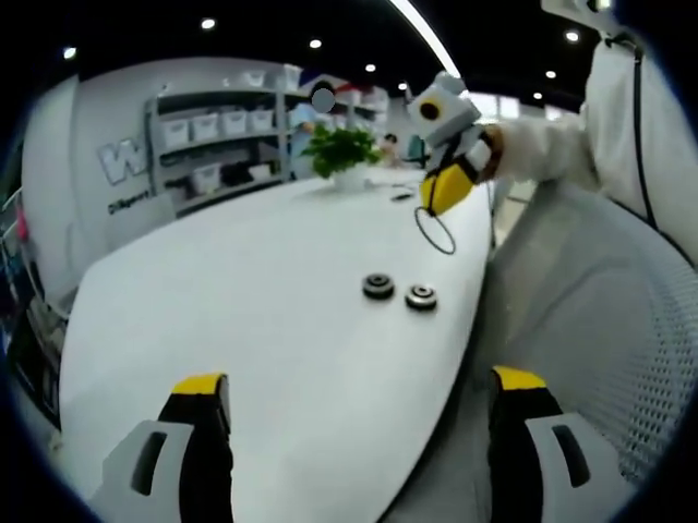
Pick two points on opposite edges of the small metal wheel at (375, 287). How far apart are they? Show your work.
Physical span ≈ 4.1 cm
Edge pixels: (362, 287), (394, 287)
Apparent span = 394 - 362 = 32 px
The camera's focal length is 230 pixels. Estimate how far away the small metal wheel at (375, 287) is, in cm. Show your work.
Depth = focal length * physical span / apparent span = 230 * 4.1 / 32 = 29.5 cm
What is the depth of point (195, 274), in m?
0.383
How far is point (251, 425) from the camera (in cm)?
14.8
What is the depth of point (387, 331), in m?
0.249
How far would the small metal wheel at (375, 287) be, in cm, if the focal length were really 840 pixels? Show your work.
Depth = focal length * physical span / apparent span = 840 * 4.1 / 32 = 107.6 cm
